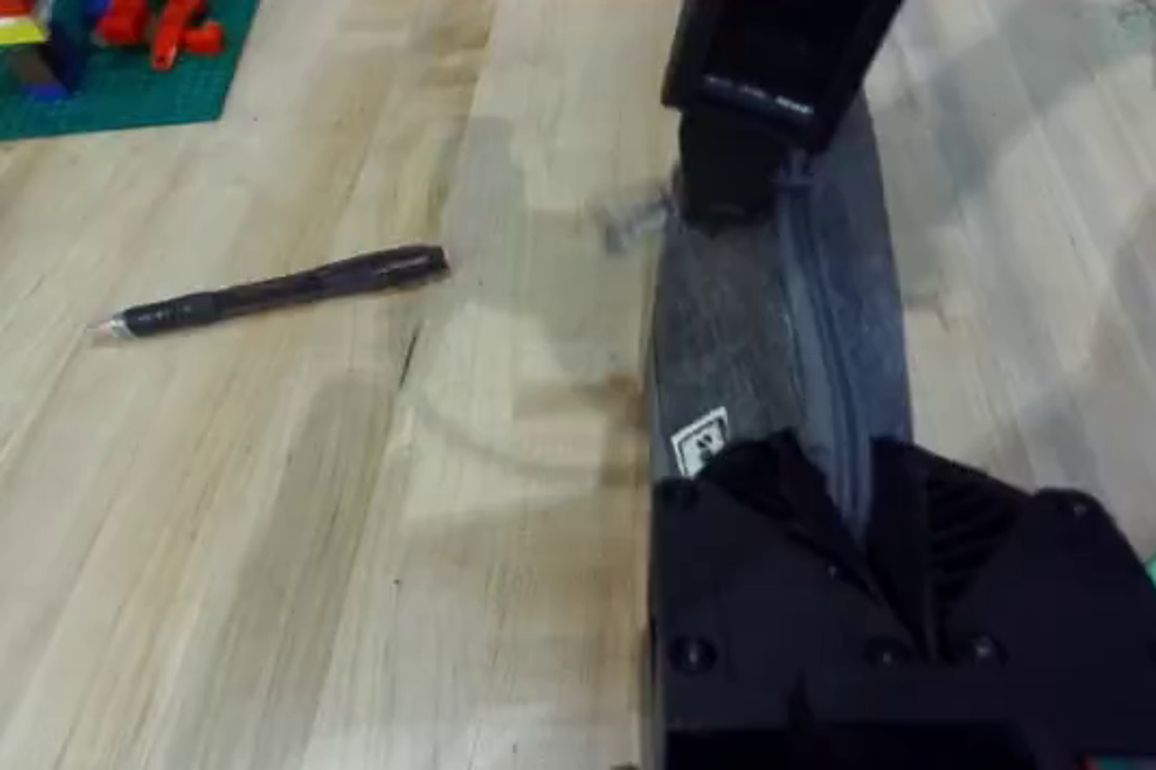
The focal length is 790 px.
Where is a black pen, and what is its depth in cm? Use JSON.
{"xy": [276, 290], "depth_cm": 32.3}
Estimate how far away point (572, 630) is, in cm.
24.3
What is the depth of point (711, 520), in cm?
14.1
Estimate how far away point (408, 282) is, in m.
0.33
